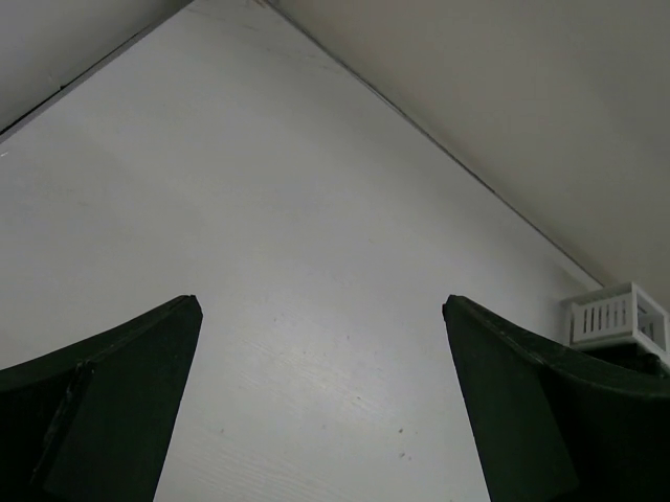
What distance is point <486, 371> from the camera at, in centimeters?
11cm.
Estimate the camera's range to point <202, 25>. Give it in centimeters.
57cm.
How much distance separates the camera from point <608, 380>, in centimeters?
7cm.
Camera distance of point <265, 333>, in centimeters?
46cm.
